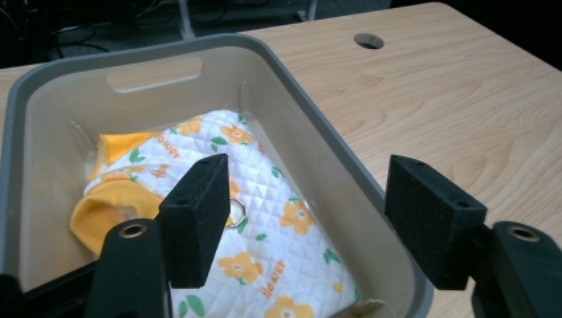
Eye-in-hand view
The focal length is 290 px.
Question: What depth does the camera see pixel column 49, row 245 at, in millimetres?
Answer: Approx. 164 millimetres.

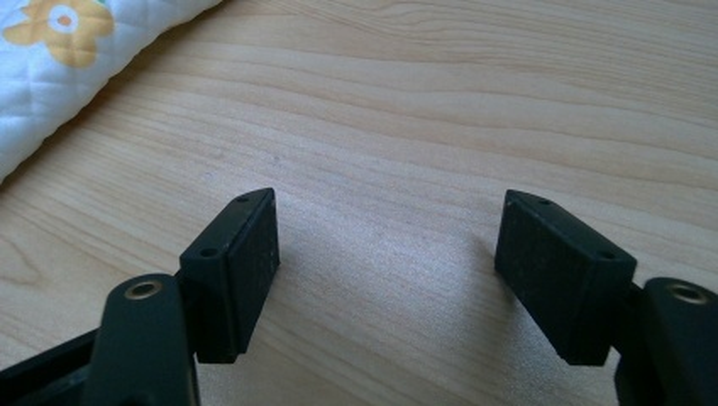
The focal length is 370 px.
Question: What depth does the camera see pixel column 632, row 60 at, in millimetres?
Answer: Approx. 145 millimetres.

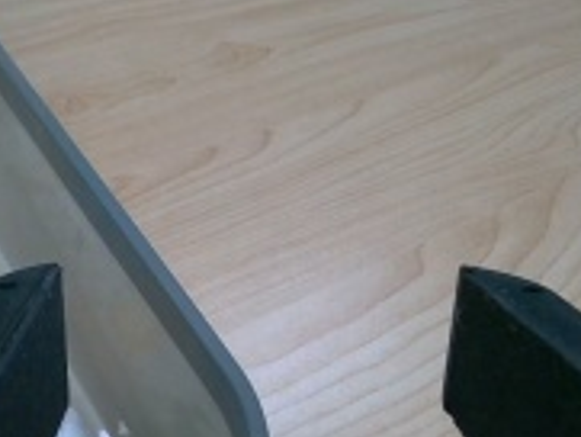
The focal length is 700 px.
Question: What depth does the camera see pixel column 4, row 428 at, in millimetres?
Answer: Approx. 70 millimetres.

